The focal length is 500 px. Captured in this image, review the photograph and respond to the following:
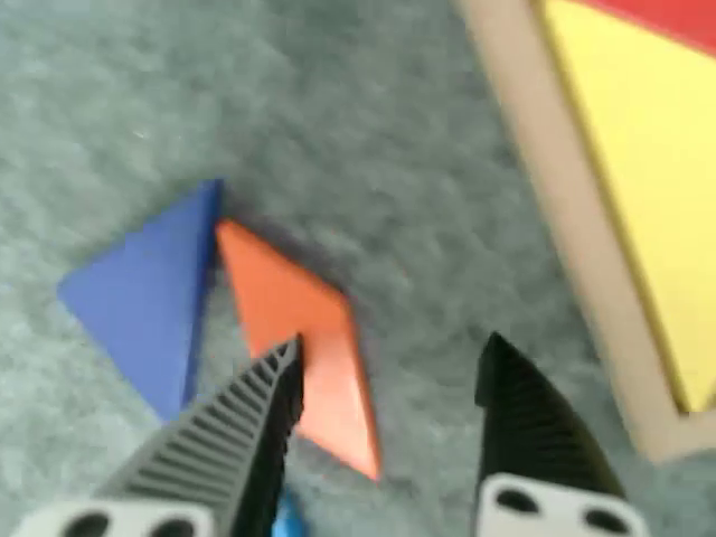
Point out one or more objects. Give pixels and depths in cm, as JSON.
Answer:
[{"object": "blue triangle", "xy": [143, 298], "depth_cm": 11.6}, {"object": "orange parallelogram", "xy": [309, 340], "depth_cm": 12.1}]

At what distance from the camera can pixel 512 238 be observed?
0.115 metres

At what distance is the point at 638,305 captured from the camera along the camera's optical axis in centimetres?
11.8

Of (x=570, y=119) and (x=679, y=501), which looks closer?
(x=570, y=119)

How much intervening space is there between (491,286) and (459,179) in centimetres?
2.6

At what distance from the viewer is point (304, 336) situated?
0.394 ft

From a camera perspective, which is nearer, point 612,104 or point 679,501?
point 612,104

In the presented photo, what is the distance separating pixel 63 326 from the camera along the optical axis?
0.418ft

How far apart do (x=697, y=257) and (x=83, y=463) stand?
16.2 cm

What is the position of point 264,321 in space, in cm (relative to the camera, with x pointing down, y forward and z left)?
(1.2, 12.0, 2.2)

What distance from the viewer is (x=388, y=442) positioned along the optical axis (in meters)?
0.131

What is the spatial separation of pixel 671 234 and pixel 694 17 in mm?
44

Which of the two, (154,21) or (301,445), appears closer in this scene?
(154,21)

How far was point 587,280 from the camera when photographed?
0.115 m

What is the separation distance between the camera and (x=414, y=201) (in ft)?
0.374

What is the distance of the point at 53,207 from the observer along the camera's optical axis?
0.119 meters

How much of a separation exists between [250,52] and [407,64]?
0.110ft

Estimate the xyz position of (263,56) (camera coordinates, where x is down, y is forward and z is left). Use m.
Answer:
(-0.045, 0.107, 0.020)
